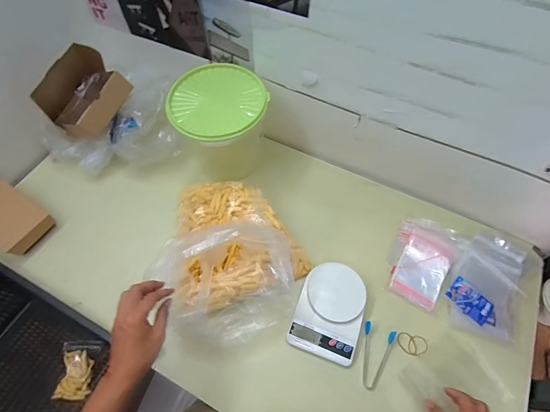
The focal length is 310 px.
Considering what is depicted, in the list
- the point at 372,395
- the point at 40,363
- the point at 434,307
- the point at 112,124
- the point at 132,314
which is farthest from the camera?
the point at 40,363

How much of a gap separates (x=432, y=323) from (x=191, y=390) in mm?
490

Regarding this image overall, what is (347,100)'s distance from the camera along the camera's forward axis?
0.647 meters

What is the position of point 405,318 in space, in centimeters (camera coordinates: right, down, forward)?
(26.4, 22.9, 63.9)

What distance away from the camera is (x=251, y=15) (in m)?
0.590

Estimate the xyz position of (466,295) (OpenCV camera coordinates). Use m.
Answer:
(0.384, 0.179, 0.634)

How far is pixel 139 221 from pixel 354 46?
0.658 metres

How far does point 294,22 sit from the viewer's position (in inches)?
22.20

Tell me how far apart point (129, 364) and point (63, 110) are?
27.08 inches

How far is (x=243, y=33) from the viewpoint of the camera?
63.5cm

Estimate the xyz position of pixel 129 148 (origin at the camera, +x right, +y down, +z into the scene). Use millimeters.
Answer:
(-349, -139, 740)

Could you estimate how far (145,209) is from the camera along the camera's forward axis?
835 mm

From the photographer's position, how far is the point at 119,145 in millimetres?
738

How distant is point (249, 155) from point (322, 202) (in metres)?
0.215

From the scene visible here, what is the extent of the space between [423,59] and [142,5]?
2.011 feet

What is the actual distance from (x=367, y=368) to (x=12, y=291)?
0.975 meters

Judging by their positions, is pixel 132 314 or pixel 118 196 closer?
pixel 132 314

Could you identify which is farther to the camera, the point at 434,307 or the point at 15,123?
the point at 15,123

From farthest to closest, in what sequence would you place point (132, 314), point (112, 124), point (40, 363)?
point (40, 363)
point (112, 124)
point (132, 314)

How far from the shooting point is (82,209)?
78.5 centimetres

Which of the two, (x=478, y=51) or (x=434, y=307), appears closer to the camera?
(x=478, y=51)

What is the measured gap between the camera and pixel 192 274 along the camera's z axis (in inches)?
25.90

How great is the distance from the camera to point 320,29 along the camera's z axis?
0.556m
